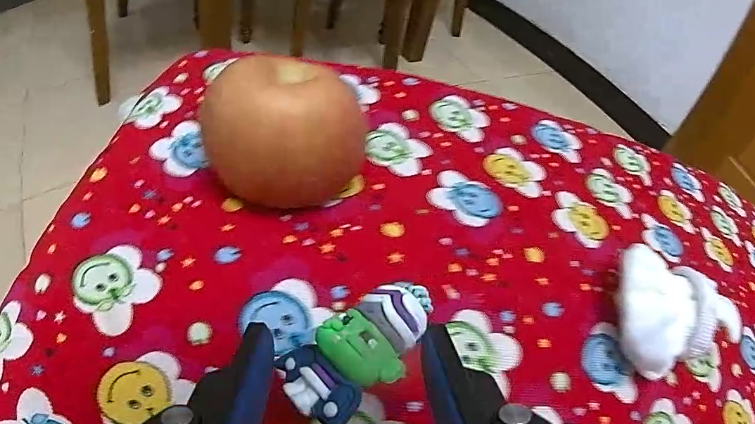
- Is the apple farther from the camera than the red flower-print tablecloth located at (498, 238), or is it the other way around?
= red flower-print tablecloth
- Looking at this photo, what's the depth of the crumpled white tissue (centimetres)? Number only.
= 15.2
- What's the as-the-crow-flies distance from the crumpled white tissue located at (663, 318) to the red flower-print tablecloth (centimetres)? Number only.
= 9.1
